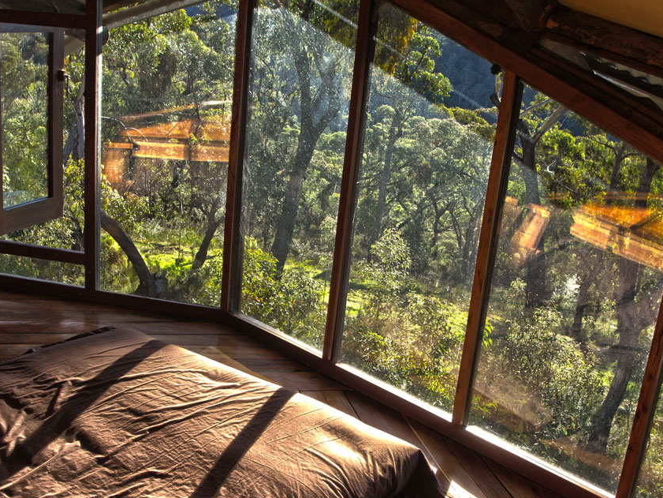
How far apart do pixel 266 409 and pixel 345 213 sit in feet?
4.87

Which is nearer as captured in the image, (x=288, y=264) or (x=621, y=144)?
(x=621, y=144)

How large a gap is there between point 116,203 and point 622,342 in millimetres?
3593

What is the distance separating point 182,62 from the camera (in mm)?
4809

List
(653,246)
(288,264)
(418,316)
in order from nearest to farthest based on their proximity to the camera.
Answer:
1. (653,246)
2. (418,316)
3. (288,264)

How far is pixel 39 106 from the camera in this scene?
5086mm

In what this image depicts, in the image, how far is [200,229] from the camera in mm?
4947

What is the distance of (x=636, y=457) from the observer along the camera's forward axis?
2.93 m

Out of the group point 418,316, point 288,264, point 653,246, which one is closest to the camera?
point 653,246

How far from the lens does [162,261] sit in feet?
16.8

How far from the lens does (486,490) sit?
3.18 m

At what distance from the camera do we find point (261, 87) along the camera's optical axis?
460 centimetres

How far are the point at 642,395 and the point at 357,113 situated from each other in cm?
212

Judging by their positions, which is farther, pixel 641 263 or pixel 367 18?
pixel 367 18

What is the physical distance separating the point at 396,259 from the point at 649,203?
1.37 metres

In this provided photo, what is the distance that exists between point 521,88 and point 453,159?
483mm

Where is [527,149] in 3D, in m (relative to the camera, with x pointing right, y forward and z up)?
(0.94, 3.32, 0.47)

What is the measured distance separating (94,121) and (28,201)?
2.75 feet

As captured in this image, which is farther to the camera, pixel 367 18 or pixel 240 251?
pixel 240 251

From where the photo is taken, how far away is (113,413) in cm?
279

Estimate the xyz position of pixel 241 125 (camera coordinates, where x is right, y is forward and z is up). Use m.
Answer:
(-0.61, 4.73, 0.84)

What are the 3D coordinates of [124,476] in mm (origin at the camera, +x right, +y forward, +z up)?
(-745, 2429, -816)

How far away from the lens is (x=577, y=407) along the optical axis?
124 inches
